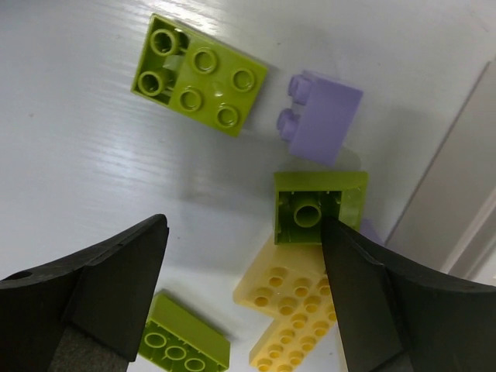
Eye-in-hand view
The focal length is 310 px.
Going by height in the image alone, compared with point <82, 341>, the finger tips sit higher.
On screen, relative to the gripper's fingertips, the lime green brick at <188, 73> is higher.
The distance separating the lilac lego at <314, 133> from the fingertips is 0.058 m.
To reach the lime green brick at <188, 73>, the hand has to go left.
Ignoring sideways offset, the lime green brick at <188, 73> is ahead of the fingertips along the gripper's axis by 0.026 m.
